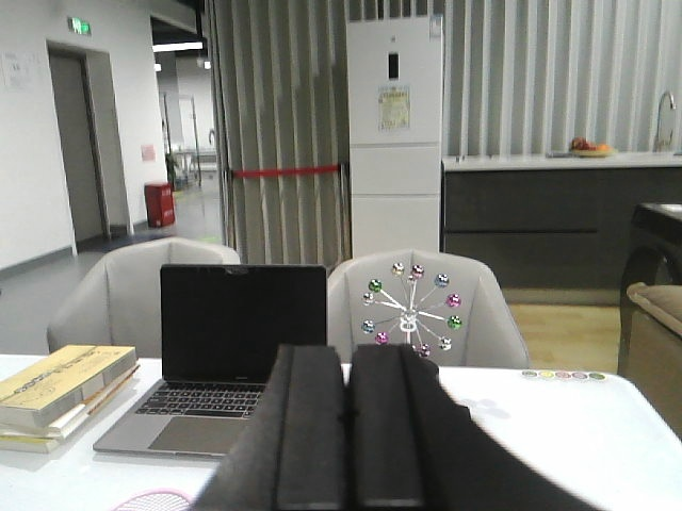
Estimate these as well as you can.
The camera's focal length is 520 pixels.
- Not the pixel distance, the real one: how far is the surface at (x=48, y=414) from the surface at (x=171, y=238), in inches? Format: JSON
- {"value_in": 27.3}
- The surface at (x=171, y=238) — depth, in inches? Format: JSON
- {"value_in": 54.9}
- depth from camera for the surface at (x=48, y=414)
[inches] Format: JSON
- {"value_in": 29.6}
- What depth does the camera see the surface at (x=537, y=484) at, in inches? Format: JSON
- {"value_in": 2.8}
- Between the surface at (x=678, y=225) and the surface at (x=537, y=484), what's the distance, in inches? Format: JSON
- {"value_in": 84.5}
